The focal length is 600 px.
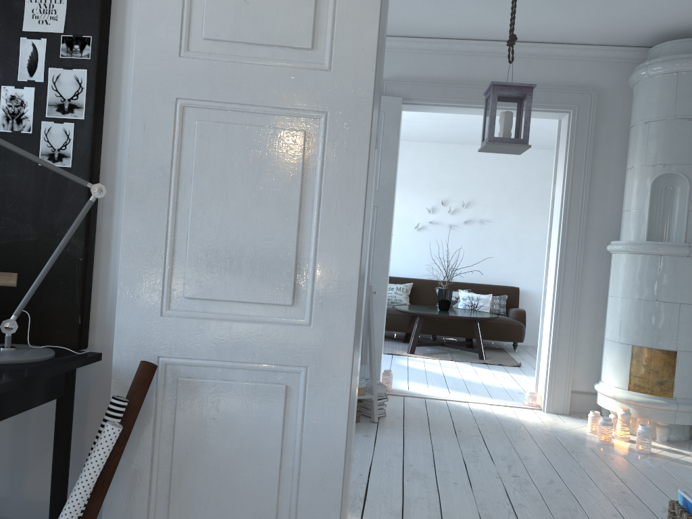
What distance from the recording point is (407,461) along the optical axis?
10.7 ft

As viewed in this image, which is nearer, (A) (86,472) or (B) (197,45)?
(A) (86,472)

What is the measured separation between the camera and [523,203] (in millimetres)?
8551

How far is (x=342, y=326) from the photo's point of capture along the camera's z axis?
1.70 metres

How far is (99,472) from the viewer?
4.73 ft

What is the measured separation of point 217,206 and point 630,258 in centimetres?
341

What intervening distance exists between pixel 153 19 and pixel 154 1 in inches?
1.9

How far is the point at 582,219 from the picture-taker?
15.0 feet

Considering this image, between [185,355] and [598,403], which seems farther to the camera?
[598,403]

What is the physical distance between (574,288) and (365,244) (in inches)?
125

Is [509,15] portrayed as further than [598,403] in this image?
No

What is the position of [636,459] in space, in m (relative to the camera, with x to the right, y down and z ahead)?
(1.75, 1.14, 3.61)

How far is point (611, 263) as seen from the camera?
174 inches

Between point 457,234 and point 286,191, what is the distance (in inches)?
284

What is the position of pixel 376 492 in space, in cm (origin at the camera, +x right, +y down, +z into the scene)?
(14, 104, 279)

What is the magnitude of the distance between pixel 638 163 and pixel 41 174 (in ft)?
12.6

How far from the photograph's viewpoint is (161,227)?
1659 mm

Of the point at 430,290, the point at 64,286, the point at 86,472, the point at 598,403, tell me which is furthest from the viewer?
the point at 430,290

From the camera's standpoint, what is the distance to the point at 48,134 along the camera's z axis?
1.80m

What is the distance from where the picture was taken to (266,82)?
1.66 metres

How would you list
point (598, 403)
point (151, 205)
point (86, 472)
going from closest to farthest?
point (86, 472), point (151, 205), point (598, 403)

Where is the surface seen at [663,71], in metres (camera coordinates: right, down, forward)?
(2.16, -1.35, 4.07)

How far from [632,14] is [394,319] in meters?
4.66
